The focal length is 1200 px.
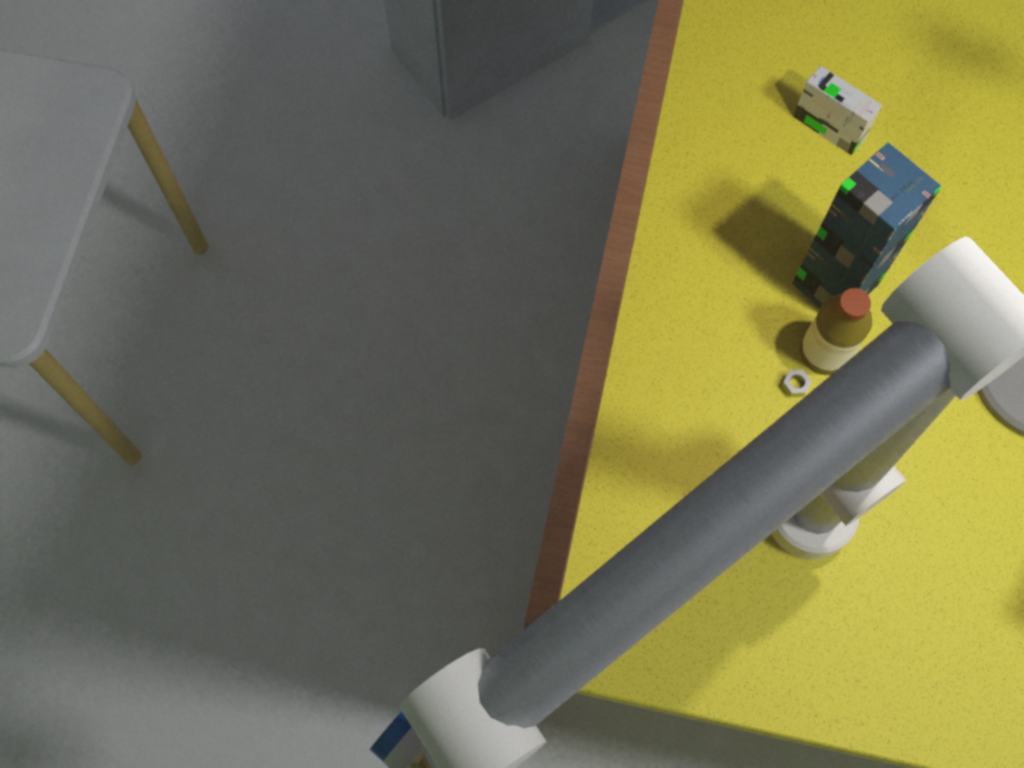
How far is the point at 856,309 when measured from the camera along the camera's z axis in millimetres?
1183

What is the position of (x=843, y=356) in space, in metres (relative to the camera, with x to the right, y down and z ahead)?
(0.343, -0.028, 1.245)

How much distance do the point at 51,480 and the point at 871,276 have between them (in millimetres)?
1303

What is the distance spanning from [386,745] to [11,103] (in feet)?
3.542

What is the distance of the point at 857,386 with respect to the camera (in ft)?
2.346

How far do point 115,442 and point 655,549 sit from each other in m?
1.265

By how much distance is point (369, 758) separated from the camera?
1.742 meters

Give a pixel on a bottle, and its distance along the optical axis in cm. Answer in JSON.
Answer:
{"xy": [837, 331], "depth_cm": 120.7}

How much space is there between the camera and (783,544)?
121.2 centimetres

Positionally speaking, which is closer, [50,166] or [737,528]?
[737,528]

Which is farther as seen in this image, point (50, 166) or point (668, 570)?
point (50, 166)

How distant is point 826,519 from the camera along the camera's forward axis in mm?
1145

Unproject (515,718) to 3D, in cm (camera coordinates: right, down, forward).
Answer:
(0.2, 21.0, 75.7)

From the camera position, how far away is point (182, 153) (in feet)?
6.929

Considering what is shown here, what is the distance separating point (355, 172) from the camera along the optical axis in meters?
2.098

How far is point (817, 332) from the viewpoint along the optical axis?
123.3 cm

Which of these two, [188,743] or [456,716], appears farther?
[188,743]

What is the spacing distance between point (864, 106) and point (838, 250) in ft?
0.718
